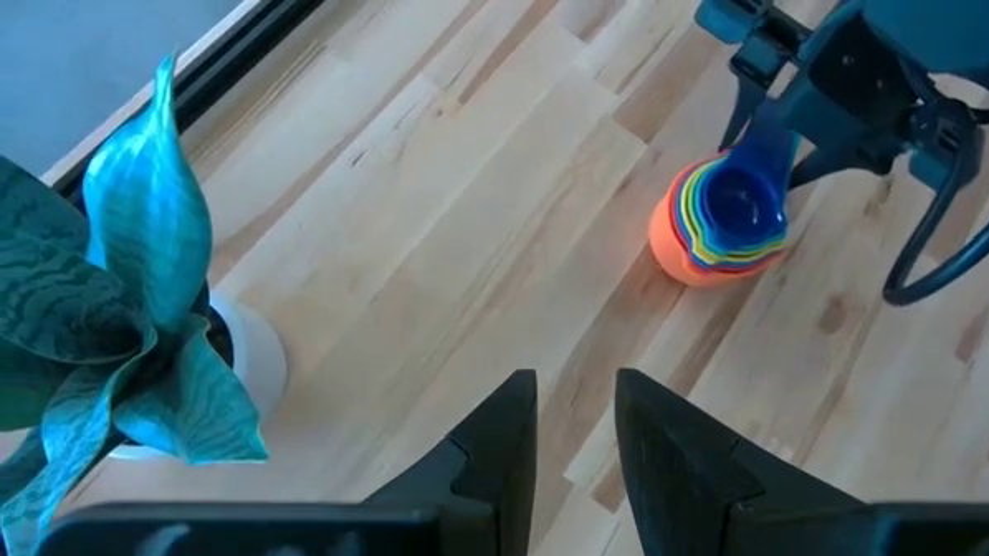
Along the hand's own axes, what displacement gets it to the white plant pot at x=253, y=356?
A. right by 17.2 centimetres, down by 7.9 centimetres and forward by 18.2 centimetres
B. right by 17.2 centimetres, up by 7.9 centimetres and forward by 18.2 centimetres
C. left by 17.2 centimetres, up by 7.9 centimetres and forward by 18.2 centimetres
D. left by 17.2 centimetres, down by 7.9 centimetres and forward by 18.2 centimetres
D
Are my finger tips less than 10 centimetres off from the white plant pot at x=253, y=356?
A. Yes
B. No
B
